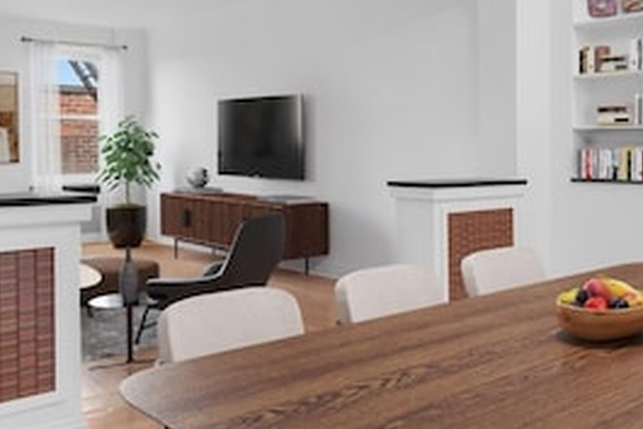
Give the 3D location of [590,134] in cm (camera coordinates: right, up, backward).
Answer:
(172, 51, -450)

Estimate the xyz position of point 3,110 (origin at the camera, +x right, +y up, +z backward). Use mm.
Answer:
(-3312, 1163, -8816)

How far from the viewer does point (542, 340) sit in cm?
175

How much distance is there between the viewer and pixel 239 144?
25.5 ft

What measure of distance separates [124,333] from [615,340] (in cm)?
376

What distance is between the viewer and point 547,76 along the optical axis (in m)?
4.52

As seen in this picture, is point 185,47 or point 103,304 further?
point 185,47

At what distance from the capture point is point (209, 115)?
334 inches

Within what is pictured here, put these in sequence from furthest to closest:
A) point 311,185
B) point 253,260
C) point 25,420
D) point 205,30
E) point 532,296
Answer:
point 205,30 > point 311,185 > point 253,260 > point 25,420 > point 532,296

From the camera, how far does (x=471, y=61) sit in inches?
206

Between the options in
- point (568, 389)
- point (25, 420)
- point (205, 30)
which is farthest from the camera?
point (205, 30)

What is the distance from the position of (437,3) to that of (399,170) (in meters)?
1.37

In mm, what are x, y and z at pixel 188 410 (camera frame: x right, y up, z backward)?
(-224, -348, -1444)

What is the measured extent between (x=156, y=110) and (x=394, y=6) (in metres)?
4.50

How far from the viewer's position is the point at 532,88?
176 inches

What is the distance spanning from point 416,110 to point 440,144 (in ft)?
1.23

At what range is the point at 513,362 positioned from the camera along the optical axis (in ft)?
5.23

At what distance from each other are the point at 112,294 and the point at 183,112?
4.29m

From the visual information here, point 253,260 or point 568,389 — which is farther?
point 253,260

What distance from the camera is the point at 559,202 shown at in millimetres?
4554

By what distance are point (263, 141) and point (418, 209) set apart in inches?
141

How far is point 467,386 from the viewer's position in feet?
4.80

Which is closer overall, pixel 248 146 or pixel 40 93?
pixel 248 146
